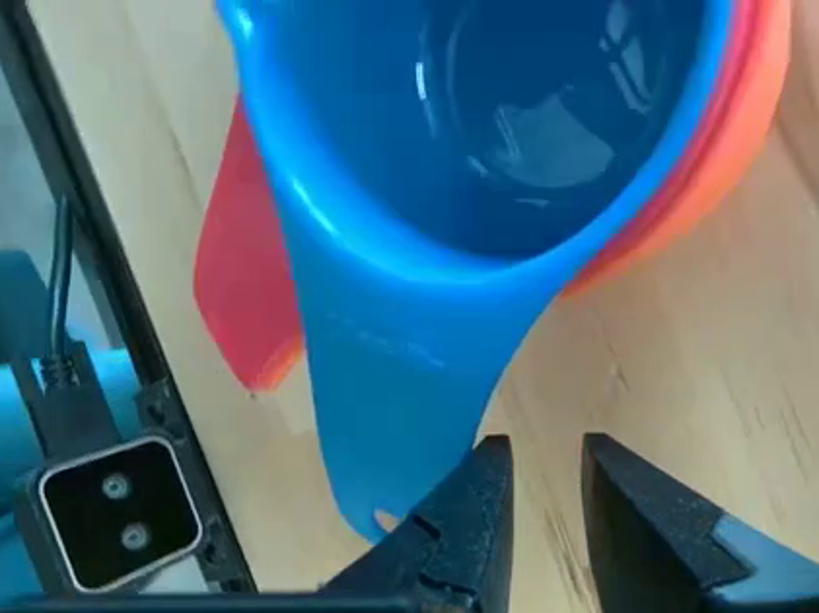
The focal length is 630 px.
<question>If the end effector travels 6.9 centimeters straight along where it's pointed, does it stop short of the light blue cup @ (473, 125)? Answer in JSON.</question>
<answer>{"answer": false}</answer>
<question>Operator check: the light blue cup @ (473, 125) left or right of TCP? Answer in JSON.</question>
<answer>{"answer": "left"}</answer>
